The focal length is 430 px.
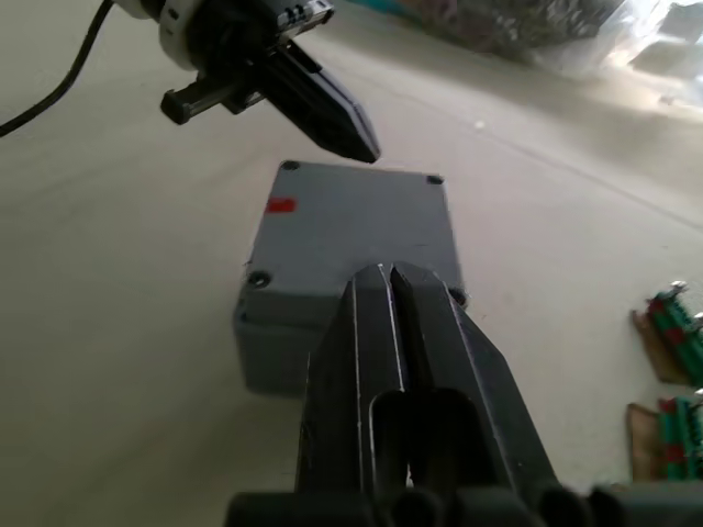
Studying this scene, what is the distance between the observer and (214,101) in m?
0.184

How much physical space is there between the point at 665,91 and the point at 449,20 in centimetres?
22.8

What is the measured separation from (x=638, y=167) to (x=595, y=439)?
0.233m

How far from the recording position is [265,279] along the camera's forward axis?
12.6 centimetres

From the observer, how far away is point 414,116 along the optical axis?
13.11 inches

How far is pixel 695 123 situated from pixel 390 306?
0.444 m

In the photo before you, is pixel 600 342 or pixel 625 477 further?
pixel 600 342

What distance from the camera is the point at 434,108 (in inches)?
13.67

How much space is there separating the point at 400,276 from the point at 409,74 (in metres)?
0.356

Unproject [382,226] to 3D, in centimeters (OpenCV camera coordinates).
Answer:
(1.1, -1.1, 14.7)

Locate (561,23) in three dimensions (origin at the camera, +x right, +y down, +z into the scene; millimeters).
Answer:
(200, -224, 399)

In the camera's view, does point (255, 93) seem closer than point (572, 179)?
Yes

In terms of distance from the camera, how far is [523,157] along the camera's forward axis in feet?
0.989

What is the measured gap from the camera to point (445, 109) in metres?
0.347

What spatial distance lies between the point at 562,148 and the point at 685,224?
9.7 centimetres

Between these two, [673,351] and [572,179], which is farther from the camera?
[572,179]

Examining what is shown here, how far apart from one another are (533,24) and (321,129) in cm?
33.1

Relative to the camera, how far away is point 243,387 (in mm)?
159

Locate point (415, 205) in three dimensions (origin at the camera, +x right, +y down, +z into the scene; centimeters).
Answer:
(2.4, -2.0, 15.7)

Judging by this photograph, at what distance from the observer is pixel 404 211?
15.4 cm

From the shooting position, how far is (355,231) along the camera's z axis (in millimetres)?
143

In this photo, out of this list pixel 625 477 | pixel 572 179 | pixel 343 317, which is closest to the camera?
pixel 343 317

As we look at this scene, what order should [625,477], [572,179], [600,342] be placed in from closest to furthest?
[625,477] → [600,342] → [572,179]
